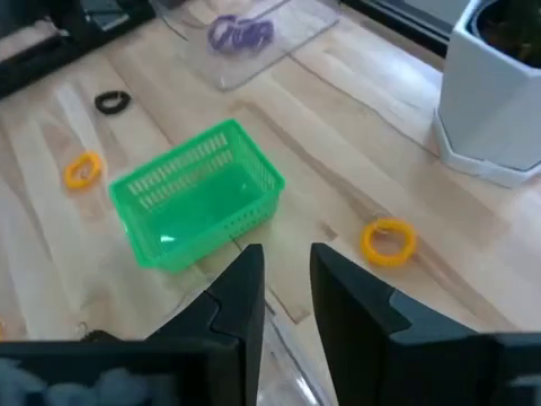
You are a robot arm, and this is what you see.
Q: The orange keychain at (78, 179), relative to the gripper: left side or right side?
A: left
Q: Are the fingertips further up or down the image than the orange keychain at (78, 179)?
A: down
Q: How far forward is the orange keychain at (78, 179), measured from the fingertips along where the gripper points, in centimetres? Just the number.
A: 34.6
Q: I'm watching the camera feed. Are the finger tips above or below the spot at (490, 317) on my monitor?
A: above
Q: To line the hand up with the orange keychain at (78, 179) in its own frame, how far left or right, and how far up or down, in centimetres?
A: left by 24.0, down by 8.3
